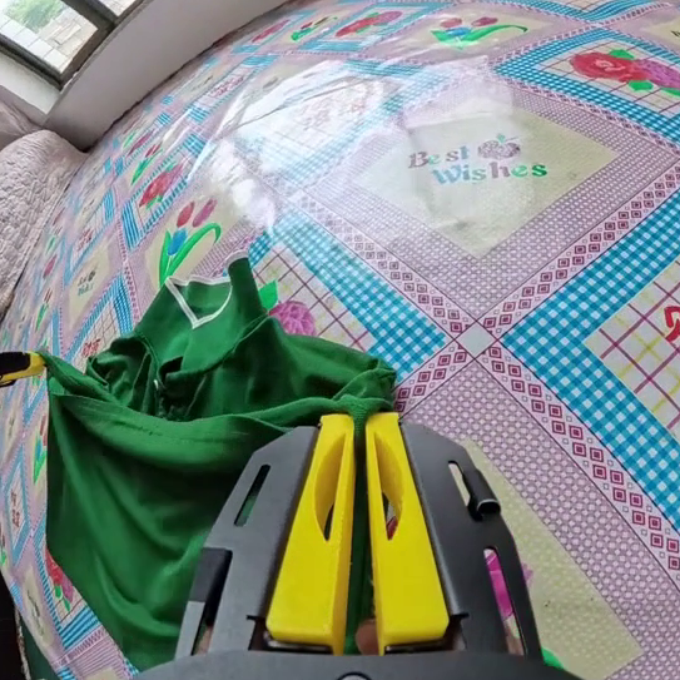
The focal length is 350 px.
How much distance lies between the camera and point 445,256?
0.33m

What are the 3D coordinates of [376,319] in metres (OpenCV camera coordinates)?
(0.034, -0.020, 0.335)

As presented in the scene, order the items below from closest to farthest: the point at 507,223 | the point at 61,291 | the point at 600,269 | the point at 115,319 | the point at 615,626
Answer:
the point at 615,626 < the point at 600,269 < the point at 507,223 < the point at 115,319 < the point at 61,291

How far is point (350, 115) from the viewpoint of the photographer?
0.52 meters

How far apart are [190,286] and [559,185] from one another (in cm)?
47.7

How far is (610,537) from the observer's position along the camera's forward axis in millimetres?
167

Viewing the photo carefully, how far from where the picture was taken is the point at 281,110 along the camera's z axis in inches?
25.60

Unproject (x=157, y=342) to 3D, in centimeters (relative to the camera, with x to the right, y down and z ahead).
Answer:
(-26.4, -0.7, 47.8)

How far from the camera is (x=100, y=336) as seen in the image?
26.04 inches

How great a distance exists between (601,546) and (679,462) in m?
0.09

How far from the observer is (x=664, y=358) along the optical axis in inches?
7.72

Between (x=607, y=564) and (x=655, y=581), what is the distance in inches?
1.61

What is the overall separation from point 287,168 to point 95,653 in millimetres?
889

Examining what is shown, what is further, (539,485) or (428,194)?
(428,194)

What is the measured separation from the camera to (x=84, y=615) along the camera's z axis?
1.325 feet

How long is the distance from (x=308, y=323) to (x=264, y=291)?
0.309 feet

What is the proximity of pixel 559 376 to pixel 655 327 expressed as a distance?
9.3 centimetres

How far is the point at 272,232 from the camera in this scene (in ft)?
1.56

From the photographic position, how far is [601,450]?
196 mm

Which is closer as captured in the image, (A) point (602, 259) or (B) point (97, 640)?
(A) point (602, 259)

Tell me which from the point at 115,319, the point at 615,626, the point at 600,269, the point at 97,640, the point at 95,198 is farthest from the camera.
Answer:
the point at 95,198

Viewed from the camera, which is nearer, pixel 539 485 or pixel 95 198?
pixel 539 485

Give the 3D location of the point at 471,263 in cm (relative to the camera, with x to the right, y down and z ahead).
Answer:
(11.8, -7.4, 31.0)
